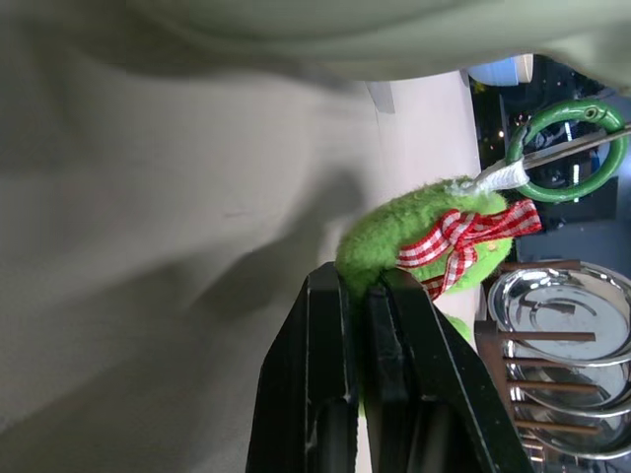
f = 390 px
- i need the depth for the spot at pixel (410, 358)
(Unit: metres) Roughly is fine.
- 0.06 m
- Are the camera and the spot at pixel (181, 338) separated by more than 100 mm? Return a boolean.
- false
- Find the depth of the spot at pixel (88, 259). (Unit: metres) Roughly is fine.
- 0.06 m
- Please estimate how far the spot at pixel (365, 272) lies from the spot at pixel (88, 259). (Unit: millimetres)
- 53 mm
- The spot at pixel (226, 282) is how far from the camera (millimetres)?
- 85 mm
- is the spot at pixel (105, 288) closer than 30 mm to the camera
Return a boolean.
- false
